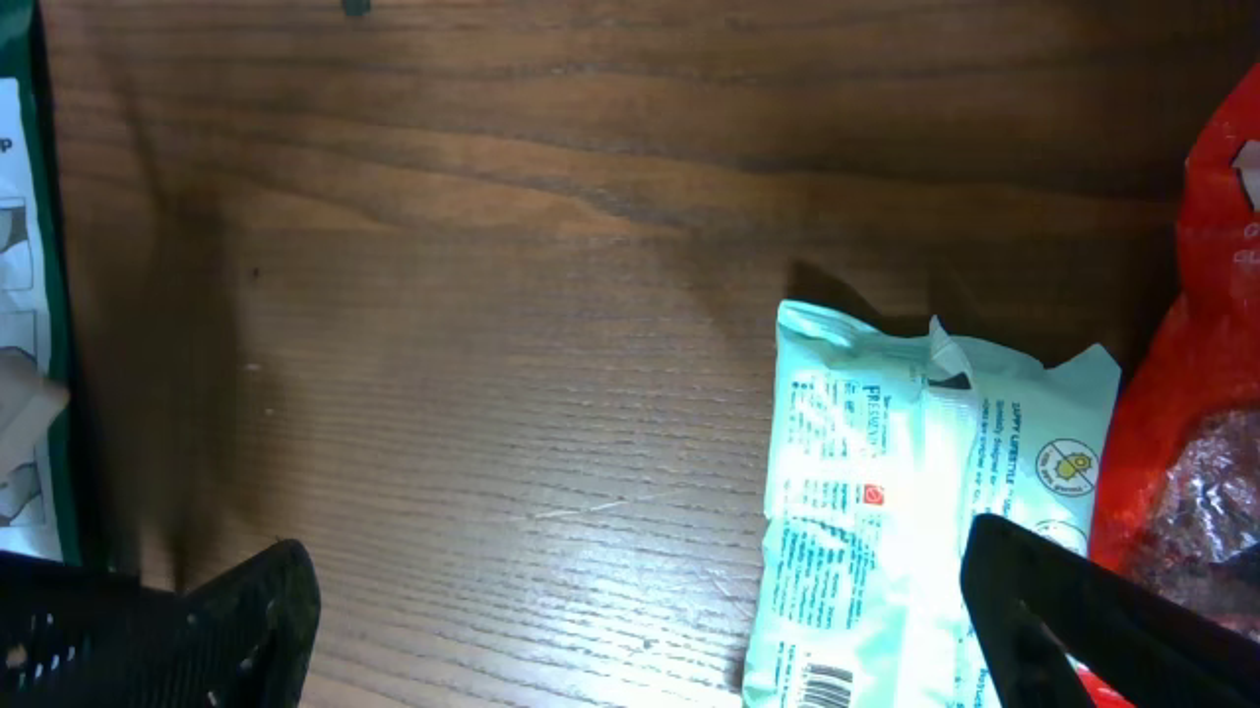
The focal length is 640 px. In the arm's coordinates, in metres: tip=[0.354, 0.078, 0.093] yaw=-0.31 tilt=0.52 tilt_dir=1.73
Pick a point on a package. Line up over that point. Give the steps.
Package: pixel (1178, 490)
Spot straight below the gripper: (709, 476)
Gap right in the image ~ 0.111 m
Gap up in the image ~ 0.005 m (measured parallel to the ground, though from here the point appears below the landing spot)
Image right, in the arm's axes = (cos(yaw), sin(yaw)) = (cos(-0.31), sin(-0.31)) = (0.952, -0.305)
Image up, in the arm's axes = (-sin(yaw), cos(yaw)) = (0.305, 0.952)
Move = gap right * image right + gap up * image up = 0.111 * (0.952, -0.305) + 0.005 * (0.305, 0.952) = (0.107, -0.029) m
Target = tip + move = (0.354, 0.078) + (0.107, -0.029) = (0.461, 0.049) m
Distance to move = sqrt(0.107**2 + (-0.029)**2) = 0.111 m
Lined up to begin with (within 0.02 m)? 0.111 >= 0.02, so no
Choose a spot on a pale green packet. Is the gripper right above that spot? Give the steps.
Pale green packet: pixel (934, 431)
Spot straight below the gripper: (709, 476)
Gap right in the image ~ 0.057 m
Gap up in the image ~ 0.018 m
Image right, in the arm's axes = (cos(yaw), sin(yaw)) = (cos(-0.31), sin(-0.31)) = (0.952, -0.305)
Image up, in the arm's axes = (-sin(yaw), cos(yaw)) = (0.305, 0.952)
Move = gap right * image right + gap up * image up = 0.057 * (0.952, -0.305) + 0.018 * (0.305, 0.952) = (0.060, 0.000) m
Target = tip + move = (0.354, 0.078) + (0.060, 0.000) = (0.414, 0.078) m
Distance to move = sqrt(0.060**2 + 0.000**2) = 0.060 m
Lined up (within 0.02 m)? 0.060 >= 0.02, so no
